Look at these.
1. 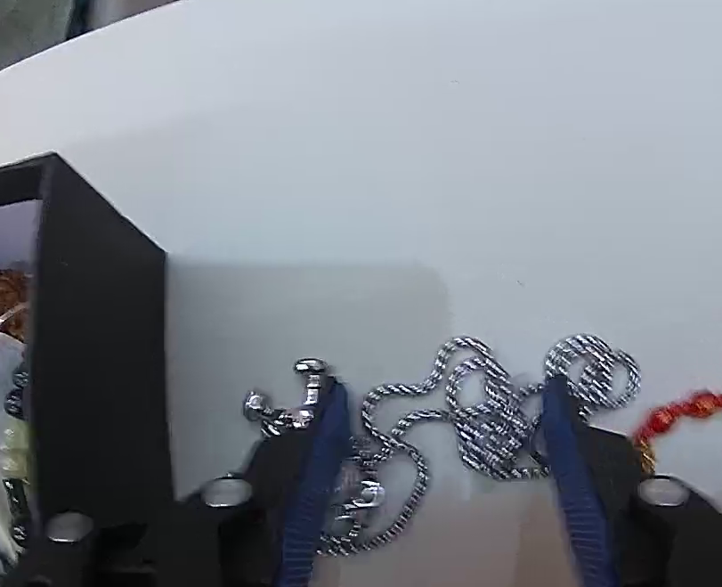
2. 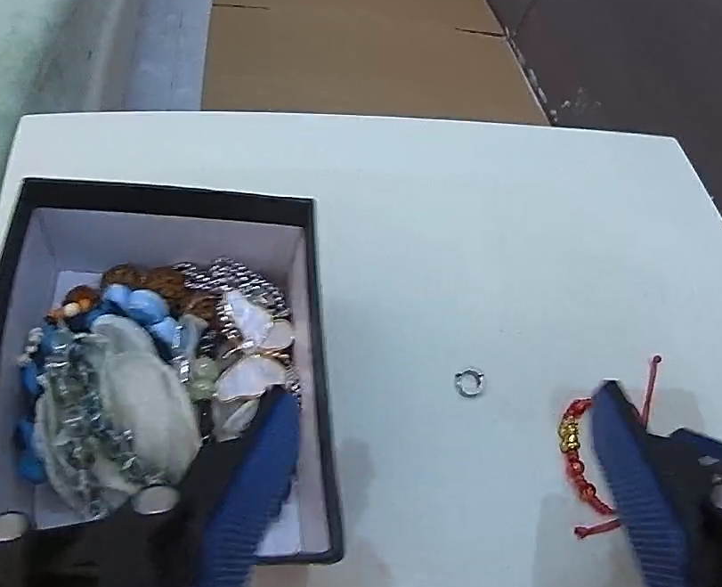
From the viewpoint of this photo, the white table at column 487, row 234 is 27.6 centimetres away.
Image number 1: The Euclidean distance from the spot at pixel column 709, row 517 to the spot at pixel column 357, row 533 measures 8.6 centimetres.
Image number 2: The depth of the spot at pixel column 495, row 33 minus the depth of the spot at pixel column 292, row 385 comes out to 99.0 centimetres.
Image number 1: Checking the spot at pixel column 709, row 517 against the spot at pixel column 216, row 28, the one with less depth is the spot at pixel column 709, row 517.
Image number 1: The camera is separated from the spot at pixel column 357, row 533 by 12.7 centimetres.
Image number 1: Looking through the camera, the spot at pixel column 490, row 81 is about 15.5 centimetres away.
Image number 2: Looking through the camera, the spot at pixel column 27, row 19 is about 28.5 centimetres away.
